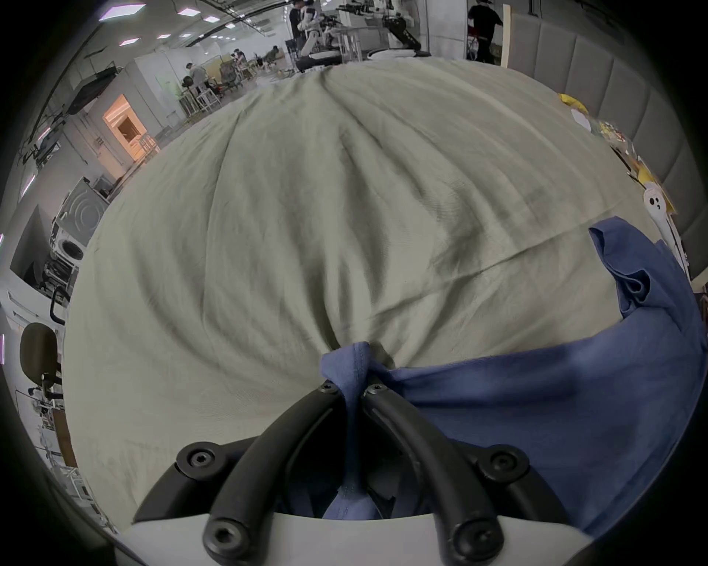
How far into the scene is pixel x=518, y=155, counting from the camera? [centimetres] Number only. 12.9
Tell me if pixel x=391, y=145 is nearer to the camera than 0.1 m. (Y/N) N.
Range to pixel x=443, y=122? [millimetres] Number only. 157
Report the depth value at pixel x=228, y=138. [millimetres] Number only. 219
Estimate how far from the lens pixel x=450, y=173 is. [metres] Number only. 0.124
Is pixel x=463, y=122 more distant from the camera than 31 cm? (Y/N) N.
